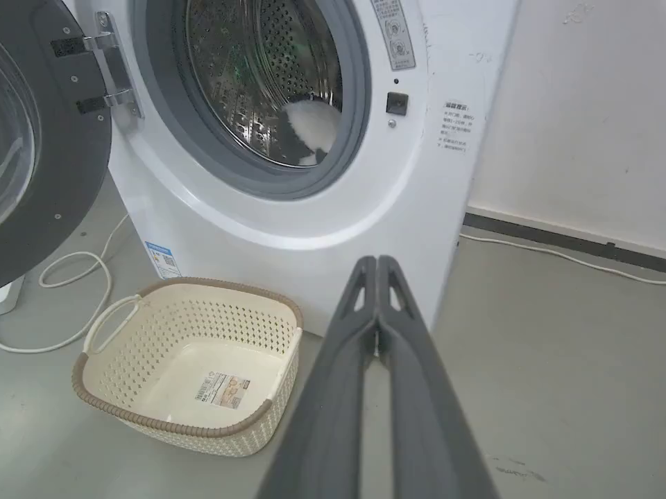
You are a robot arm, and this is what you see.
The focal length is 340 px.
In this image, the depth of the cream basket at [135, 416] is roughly 462 millimetres.
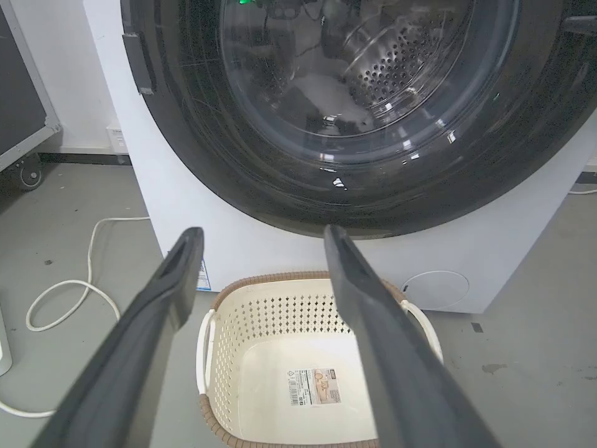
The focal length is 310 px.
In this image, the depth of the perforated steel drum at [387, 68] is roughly 378 millimetres.
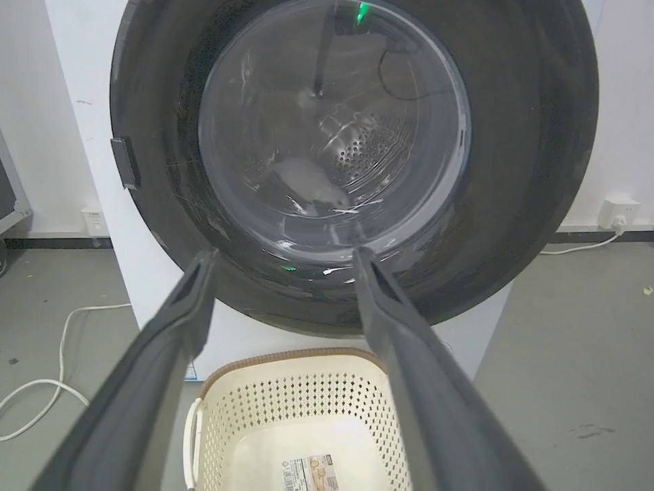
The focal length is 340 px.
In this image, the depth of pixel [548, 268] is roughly 1053 millimetres.
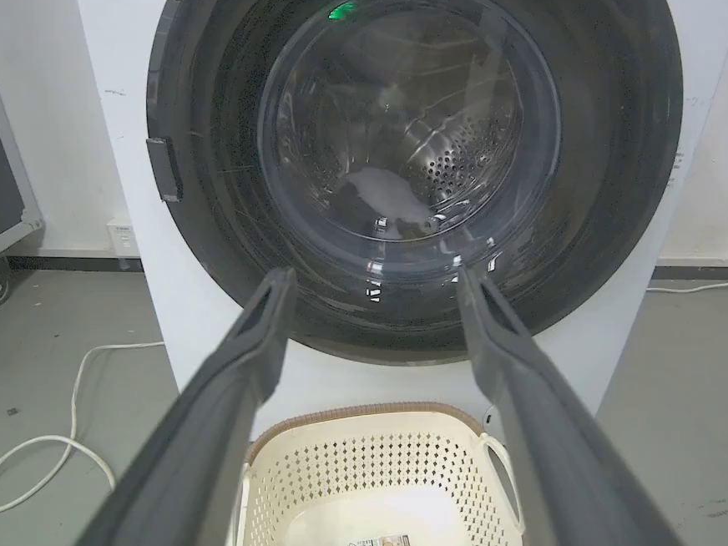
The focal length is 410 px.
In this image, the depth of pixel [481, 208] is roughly 471 millimetres.
